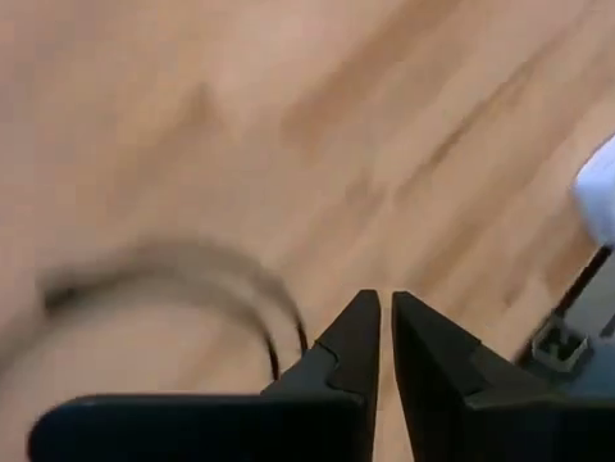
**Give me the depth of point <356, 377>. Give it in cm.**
approximately 6.1cm

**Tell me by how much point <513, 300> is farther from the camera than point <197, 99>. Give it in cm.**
approximately 12.8cm

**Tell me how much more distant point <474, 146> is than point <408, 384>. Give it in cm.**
approximately 28.2cm

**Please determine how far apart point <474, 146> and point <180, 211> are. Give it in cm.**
approximately 25.8cm

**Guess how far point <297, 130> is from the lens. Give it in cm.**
approximately 31.5cm

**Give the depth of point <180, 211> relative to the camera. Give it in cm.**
approximately 30.1cm

